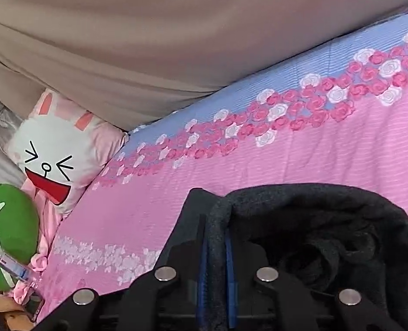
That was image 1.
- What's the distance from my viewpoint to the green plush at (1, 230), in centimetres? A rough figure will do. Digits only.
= 63
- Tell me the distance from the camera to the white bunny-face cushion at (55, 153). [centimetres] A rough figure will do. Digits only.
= 74
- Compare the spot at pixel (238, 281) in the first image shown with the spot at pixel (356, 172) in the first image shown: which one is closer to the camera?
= spot at pixel (238, 281) in the first image shown
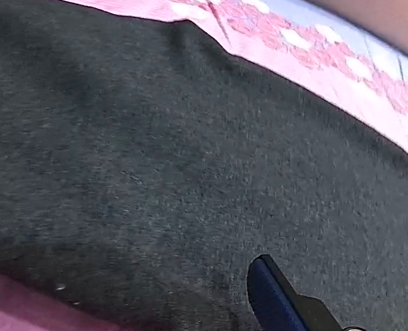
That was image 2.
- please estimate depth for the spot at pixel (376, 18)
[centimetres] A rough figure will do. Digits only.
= 45
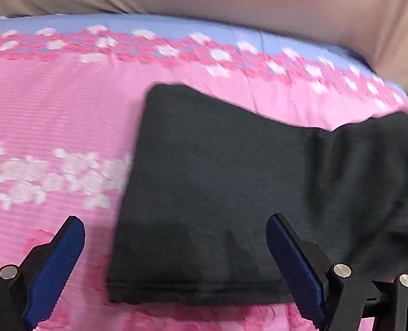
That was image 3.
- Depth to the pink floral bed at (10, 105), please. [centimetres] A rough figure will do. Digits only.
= 23
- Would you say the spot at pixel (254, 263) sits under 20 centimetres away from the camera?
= Yes.
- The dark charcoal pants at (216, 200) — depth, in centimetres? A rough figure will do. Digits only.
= 19
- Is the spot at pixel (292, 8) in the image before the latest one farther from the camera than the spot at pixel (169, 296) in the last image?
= Yes.
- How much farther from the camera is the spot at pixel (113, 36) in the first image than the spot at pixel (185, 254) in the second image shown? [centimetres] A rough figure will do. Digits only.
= 31
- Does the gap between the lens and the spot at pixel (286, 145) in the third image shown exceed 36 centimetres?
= No.
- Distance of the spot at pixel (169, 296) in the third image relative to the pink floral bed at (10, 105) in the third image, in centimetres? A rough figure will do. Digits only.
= 27
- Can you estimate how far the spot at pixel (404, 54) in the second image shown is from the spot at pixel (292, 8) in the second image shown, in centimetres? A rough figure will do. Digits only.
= 22
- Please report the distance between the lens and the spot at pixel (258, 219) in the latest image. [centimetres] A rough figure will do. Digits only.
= 19
